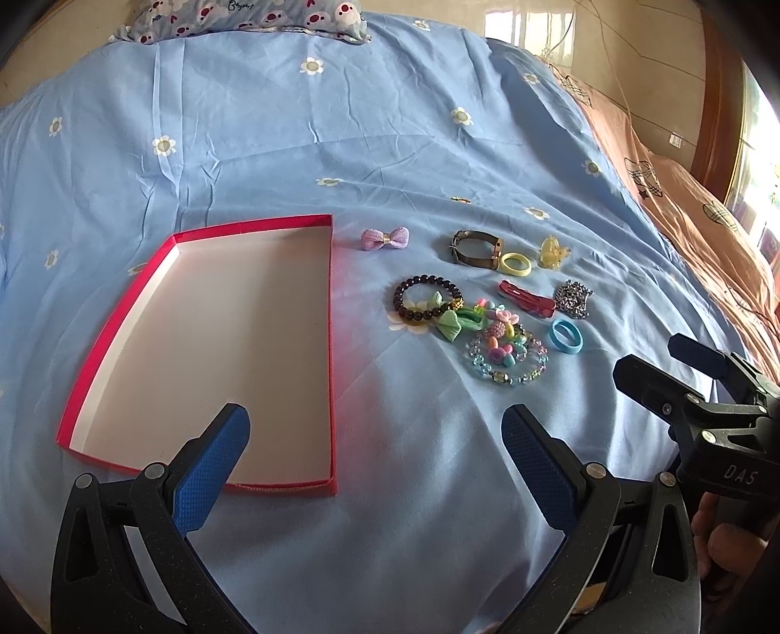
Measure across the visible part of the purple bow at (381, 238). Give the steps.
Physical size ≈ 4.9 cm
Endpoints: (360, 240), (408, 237)
Apparent size = √((408 − 360)² + (240 − 237)²) = 48 px
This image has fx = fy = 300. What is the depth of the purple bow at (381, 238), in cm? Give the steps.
Depth = focal length × physical size ÷ apparent size = 300 × 4.9 ÷ 48 = 30.6 cm
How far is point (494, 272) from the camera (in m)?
0.294
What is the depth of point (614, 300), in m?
0.259
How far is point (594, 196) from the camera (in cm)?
48.3
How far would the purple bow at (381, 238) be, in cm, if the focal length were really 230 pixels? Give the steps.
Depth = focal length × physical size ÷ apparent size = 230 × 4.9 ÷ 48 = 23.5 cm
